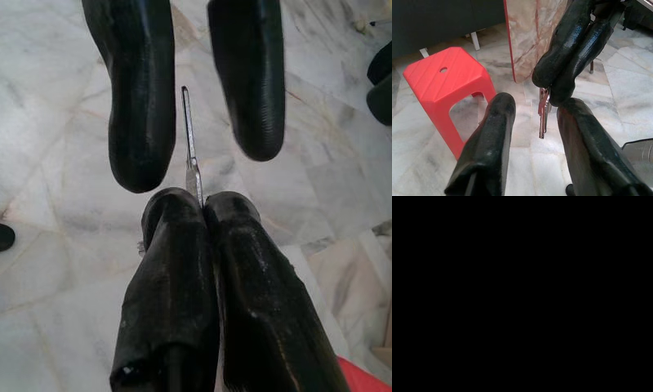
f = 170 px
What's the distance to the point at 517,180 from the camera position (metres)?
0.793

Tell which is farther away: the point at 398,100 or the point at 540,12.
point at 398,100

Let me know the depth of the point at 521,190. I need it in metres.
0.766

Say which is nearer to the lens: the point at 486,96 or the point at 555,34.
point at 555,34

